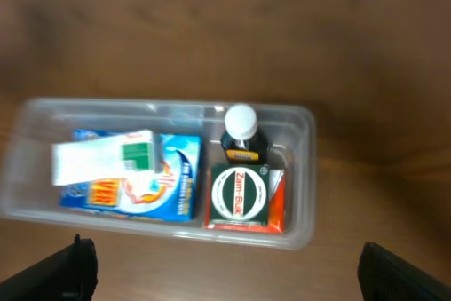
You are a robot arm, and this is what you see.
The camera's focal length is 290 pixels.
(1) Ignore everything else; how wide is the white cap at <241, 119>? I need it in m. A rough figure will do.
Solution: 0.03 m
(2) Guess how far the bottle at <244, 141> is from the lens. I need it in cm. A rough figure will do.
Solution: 30 cm
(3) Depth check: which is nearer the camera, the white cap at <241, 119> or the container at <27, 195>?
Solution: The white cap
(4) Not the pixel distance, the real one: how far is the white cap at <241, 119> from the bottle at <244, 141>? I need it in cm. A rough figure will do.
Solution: 3 cm
